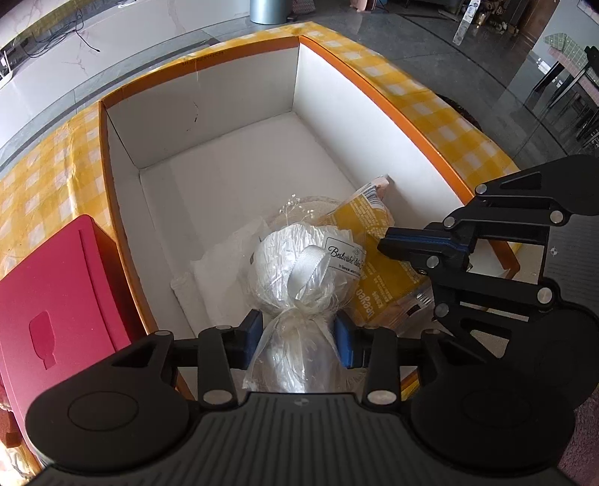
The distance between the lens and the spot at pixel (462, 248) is 121 mm.
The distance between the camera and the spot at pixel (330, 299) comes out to 138 mm.
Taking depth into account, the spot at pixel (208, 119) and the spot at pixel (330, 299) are 239 mm apart.
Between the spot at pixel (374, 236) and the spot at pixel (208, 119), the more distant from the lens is the spot at pixel (208, 119).
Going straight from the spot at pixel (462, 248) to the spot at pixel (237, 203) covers 207 mm.
